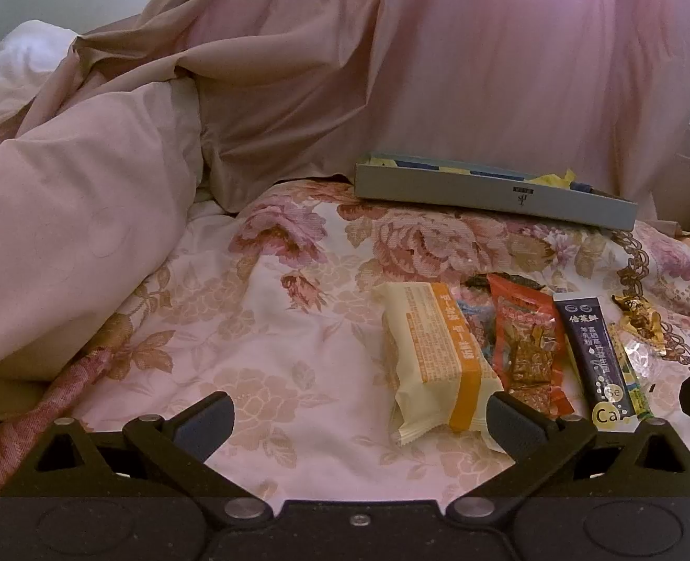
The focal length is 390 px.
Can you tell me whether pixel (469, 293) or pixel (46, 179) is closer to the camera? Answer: pixel (46, 179)
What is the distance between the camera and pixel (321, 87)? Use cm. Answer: approx. 49.3 centimetres
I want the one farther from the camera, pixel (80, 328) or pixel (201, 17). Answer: pixel (201, 17)
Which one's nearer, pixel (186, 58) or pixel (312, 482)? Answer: pixel (312, 482)
